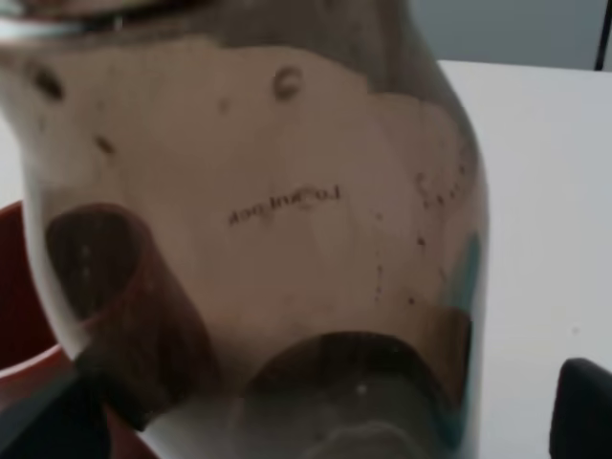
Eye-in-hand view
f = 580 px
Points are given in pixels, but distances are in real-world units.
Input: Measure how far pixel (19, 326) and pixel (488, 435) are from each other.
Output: 182 millimetres
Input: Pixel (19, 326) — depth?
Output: 228 millimetres
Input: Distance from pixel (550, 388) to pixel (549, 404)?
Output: 6 millimetres
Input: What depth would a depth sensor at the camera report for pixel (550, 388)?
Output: 224 millimetres
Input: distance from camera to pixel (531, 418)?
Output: 218 millimetres
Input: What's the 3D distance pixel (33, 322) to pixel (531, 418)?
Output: 195 millimetres
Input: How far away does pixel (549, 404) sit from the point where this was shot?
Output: 221 millimetres
